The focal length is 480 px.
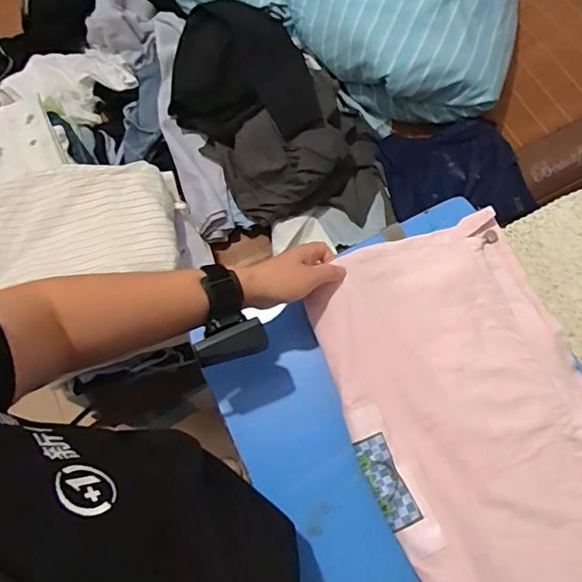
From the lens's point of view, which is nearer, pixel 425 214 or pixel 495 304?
pixel 495 304

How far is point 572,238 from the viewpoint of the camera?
610 millimetres

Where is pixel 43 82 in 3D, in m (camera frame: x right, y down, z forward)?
(-0.559, -0.473, 1.129)

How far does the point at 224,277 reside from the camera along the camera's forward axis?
0.47 meters

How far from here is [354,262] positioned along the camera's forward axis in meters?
0.56

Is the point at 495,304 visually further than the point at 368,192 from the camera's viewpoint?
No

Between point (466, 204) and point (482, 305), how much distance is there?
0.474 feet

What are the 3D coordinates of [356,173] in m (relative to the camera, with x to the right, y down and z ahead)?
(0.139, -0.246, 0.998)

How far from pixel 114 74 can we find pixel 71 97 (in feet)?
0.37

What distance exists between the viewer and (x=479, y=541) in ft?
1.52

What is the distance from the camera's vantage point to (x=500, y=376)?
1.737 feet

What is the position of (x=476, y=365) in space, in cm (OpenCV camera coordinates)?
(21.4, 8.6, 53.5)

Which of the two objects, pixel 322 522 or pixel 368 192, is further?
pixel 368 192

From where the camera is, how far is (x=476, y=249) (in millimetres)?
585

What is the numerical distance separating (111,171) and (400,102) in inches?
24.86

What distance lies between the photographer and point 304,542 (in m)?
0.51

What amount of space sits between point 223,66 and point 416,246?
0.66 meters

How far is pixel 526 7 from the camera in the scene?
3.701 ft

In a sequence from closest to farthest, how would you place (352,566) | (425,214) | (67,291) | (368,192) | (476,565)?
(67,291), (476,565), (352,566), (425,214), (368,192)

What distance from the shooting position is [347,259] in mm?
559

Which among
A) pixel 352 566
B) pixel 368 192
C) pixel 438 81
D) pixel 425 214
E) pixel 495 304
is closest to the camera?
pixel 352 566

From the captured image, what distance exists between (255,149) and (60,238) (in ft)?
1.37

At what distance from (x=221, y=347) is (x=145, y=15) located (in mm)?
996
